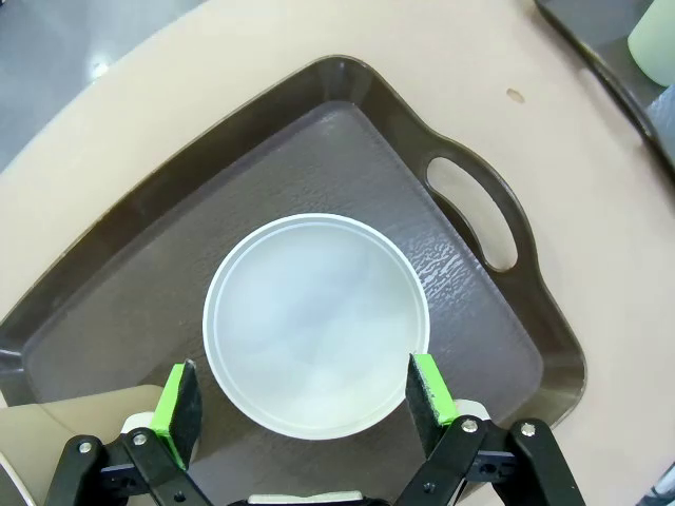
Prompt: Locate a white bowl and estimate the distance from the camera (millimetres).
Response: <315, 316>, 221 millimeters

